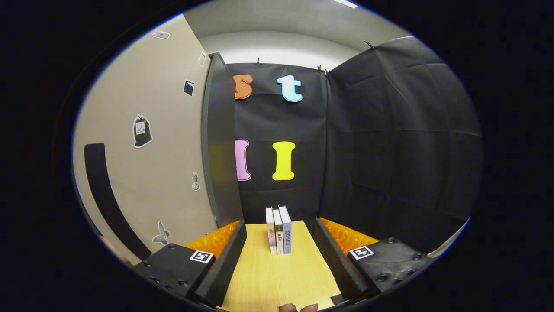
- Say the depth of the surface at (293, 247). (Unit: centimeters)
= 55.4
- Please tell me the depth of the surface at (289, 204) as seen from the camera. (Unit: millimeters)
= 1030
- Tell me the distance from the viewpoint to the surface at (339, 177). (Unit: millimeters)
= 891
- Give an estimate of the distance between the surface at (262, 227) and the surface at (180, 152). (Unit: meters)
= 0.713
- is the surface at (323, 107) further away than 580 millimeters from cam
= Yes.
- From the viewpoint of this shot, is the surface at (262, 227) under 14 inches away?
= No.
